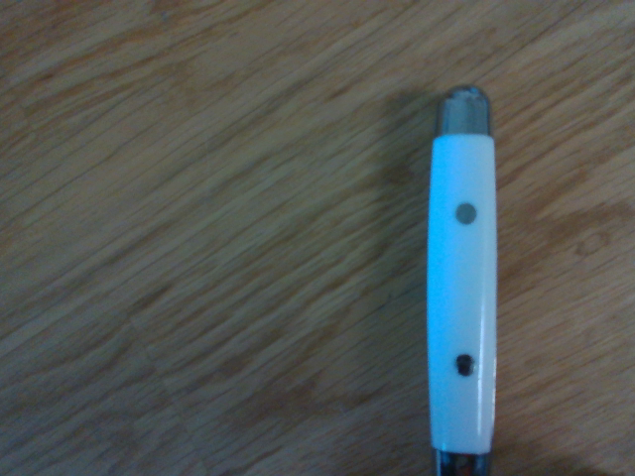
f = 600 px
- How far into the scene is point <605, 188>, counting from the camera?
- Approximately 15.3 centimeters.
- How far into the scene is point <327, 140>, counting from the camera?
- Approximately 15.7 centimeters.
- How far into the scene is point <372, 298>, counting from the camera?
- Approximately 15.3 centimeters.
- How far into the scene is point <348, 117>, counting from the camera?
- Approximately 15.7 centimeters.
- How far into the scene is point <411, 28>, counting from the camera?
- Approximately 15.9 centimeters.
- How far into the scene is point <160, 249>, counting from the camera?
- Approximately 15.7 centimeters.
